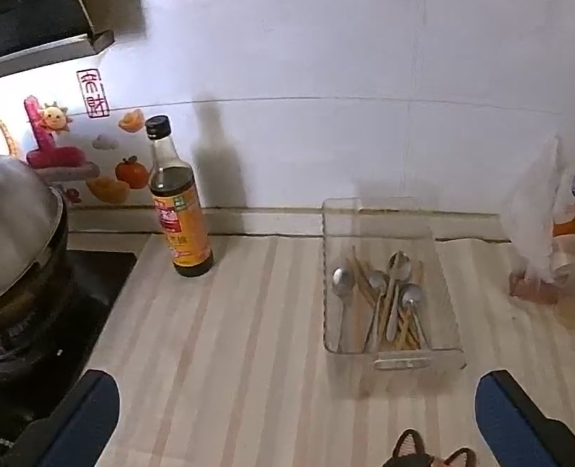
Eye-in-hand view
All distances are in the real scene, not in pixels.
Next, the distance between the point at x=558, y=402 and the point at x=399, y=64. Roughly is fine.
17 in.

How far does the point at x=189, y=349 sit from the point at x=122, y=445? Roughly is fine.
6 in.

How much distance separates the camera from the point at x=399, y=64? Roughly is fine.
19 in.

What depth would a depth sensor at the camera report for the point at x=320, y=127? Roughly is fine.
22 in.

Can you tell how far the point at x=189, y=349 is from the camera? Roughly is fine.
20 in.

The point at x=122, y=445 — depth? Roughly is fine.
16 in.

